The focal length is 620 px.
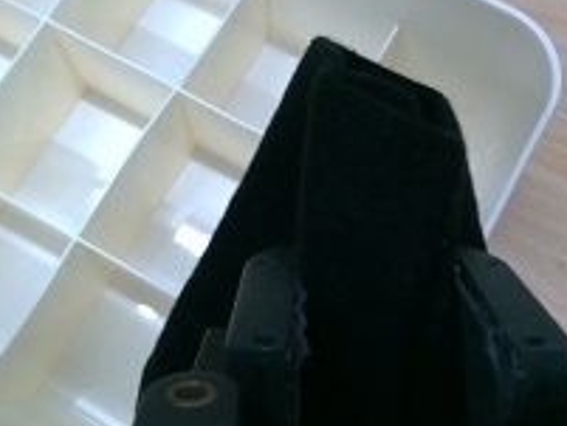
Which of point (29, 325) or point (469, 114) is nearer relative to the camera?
point (29, 325)

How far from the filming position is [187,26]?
27.9 cm

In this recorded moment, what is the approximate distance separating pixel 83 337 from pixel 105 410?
3.0cm

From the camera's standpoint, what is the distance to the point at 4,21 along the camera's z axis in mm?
254

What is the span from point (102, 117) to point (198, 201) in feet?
0.185

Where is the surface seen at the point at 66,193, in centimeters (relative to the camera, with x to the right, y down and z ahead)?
(-9.0, -0.8, 26.1)

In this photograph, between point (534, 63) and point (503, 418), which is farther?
point (534, 63)

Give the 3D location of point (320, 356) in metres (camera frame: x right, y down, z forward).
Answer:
(0.006, 0.021, 0.090)

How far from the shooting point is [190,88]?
0.230 metres

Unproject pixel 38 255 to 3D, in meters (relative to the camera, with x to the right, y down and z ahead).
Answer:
(-0.100, 0.018, 0.255)

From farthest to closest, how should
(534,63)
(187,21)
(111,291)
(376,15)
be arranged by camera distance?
1. (187,21)
2. (111,291)
3. (376,15)
4. (534,63)

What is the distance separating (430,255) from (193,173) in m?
0.181

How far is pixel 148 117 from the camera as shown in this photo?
0.266 meters

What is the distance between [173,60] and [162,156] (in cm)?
5.8

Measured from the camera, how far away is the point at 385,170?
0.091m

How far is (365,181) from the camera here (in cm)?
9.1

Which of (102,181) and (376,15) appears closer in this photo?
(376,15)

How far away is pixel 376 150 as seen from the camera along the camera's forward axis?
0.297ft

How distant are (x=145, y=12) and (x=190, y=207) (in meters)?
0.092

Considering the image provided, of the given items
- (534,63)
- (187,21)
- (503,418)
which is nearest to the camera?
(503,418)

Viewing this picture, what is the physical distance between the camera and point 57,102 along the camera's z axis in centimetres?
26.0

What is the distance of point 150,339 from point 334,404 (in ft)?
0.542

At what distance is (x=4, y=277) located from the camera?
252 mm
